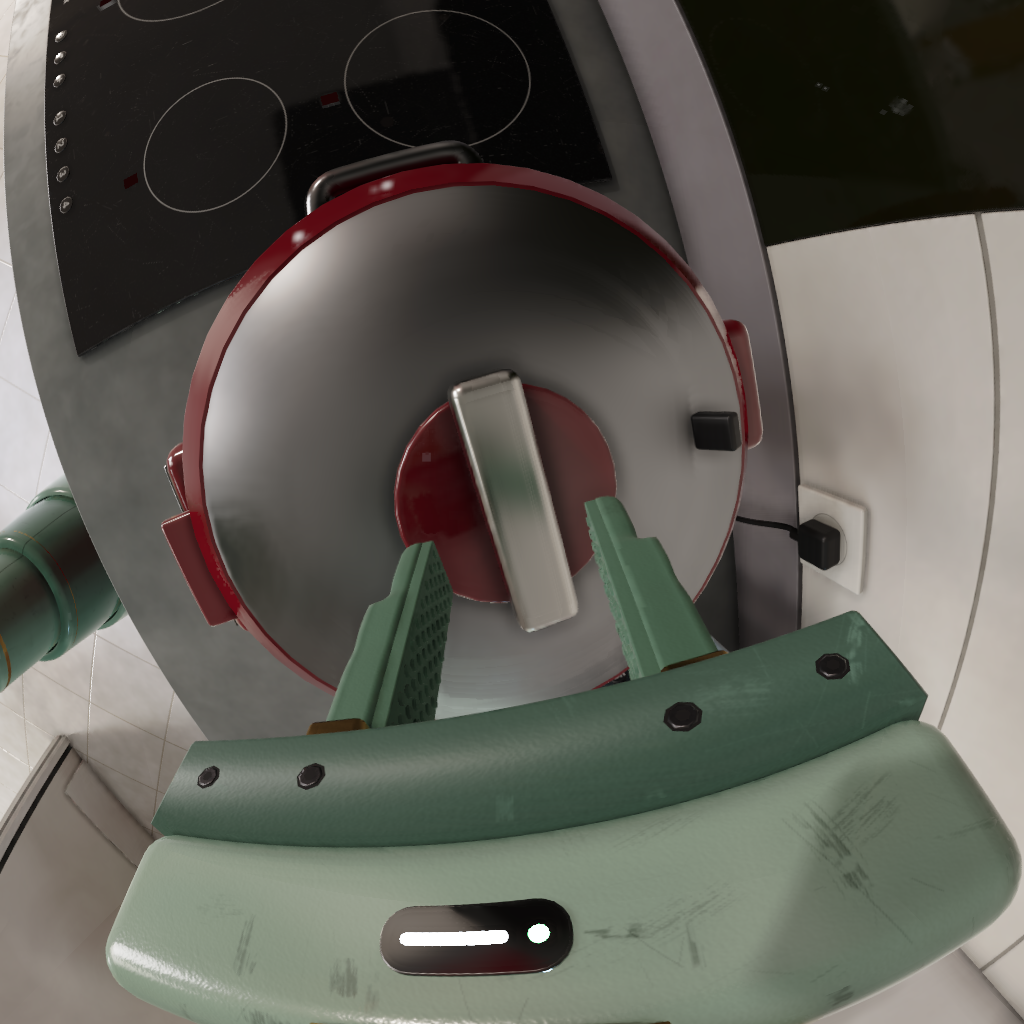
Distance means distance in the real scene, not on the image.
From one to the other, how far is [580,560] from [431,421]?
80 mm

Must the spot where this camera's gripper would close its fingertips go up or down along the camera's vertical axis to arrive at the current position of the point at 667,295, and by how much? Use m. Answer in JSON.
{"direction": "up", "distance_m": 0.105}

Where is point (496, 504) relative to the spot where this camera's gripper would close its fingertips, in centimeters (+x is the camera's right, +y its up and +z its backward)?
(-0.6, 1.4, -1.3)

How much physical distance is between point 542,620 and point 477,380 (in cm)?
8.9

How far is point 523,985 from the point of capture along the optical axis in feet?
0.10

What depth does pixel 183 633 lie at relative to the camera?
45.4 cm

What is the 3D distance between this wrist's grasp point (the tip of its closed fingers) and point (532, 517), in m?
0.02

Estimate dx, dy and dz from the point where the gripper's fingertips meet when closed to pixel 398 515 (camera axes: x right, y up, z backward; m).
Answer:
(-0.042, 0.010, -0.025)

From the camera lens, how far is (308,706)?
511mm

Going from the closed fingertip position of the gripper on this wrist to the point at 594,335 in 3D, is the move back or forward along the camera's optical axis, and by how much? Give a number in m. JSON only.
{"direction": "forward", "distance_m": 0.031}

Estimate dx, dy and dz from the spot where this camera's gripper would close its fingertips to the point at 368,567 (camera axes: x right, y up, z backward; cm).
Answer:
(-5.7, -1.0, -3.7)

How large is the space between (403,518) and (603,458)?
0.256 ft

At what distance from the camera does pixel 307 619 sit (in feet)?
0.65

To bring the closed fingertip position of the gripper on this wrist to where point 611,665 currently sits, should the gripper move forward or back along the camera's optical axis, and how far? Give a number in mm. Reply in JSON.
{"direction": "forward", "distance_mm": 94}

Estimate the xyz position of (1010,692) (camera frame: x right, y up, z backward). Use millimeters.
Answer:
(353, -128, -212)

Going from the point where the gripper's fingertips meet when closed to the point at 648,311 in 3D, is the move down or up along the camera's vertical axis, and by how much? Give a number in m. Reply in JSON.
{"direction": "up", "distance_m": 0.093}

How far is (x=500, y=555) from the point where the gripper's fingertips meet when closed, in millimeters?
22

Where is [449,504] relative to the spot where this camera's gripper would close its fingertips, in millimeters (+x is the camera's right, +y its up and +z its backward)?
(-24, 14, -28)

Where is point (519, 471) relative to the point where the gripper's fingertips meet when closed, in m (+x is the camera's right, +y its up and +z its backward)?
(0.001, 0.024, -0.012)

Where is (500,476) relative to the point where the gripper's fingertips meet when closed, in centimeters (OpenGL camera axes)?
(-0.5, 2.3, -1.1)
